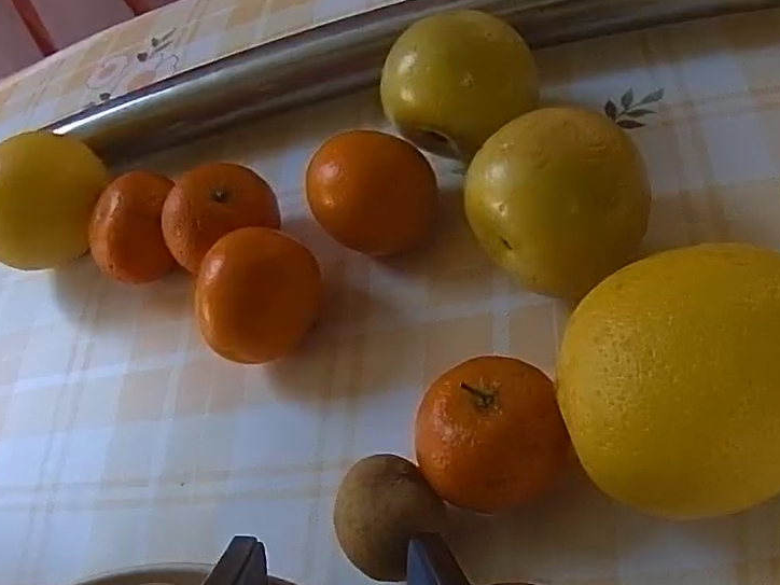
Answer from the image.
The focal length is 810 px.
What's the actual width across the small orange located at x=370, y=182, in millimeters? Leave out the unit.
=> 38
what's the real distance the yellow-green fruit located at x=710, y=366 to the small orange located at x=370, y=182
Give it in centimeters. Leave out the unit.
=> 11.9
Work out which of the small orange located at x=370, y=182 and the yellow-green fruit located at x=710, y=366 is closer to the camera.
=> yellow-green fruit
